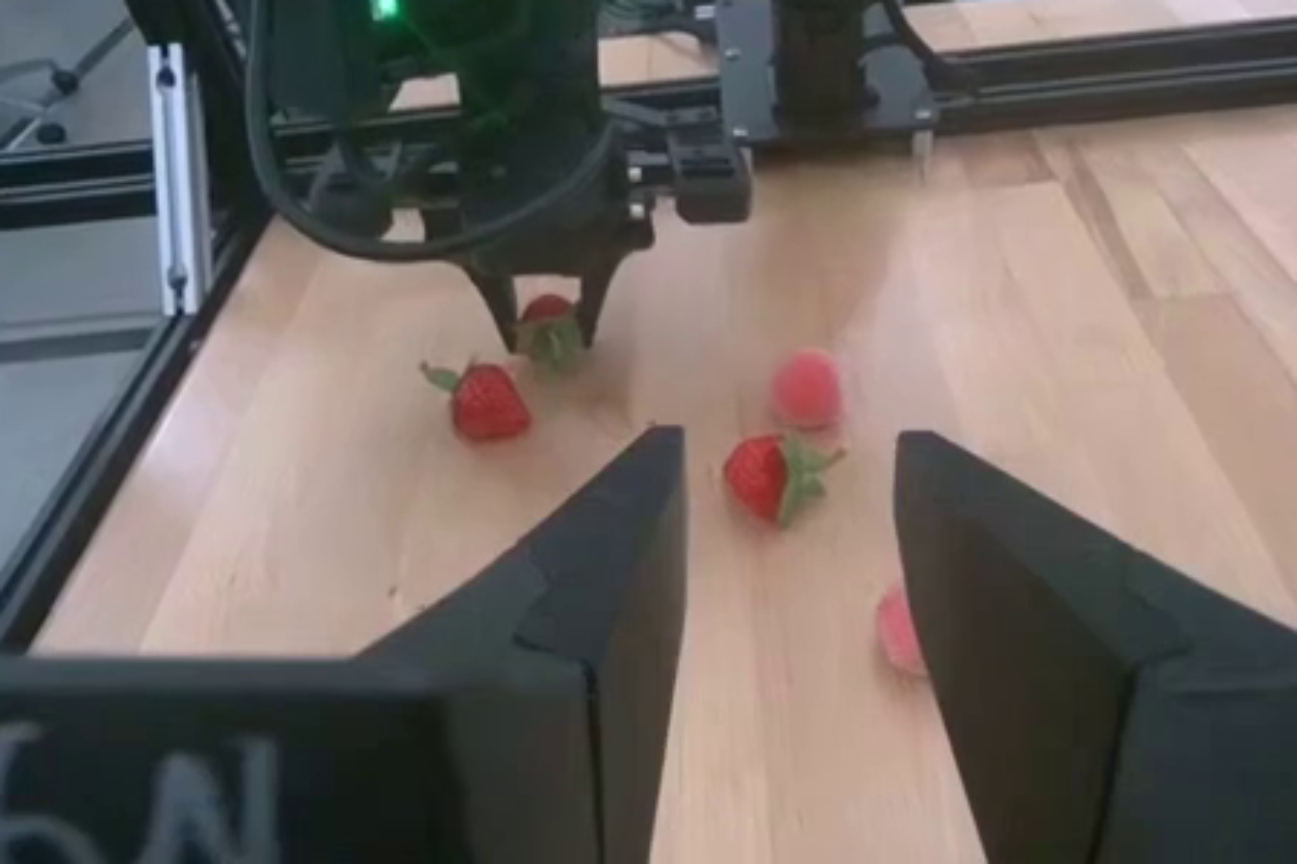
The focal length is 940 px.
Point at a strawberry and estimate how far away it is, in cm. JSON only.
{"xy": [775, 469], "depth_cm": 35.9}
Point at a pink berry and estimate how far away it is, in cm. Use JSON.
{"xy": [807, 388], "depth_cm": 39.7}
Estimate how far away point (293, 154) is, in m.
0.598
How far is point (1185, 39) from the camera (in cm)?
58.9
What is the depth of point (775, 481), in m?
0.359
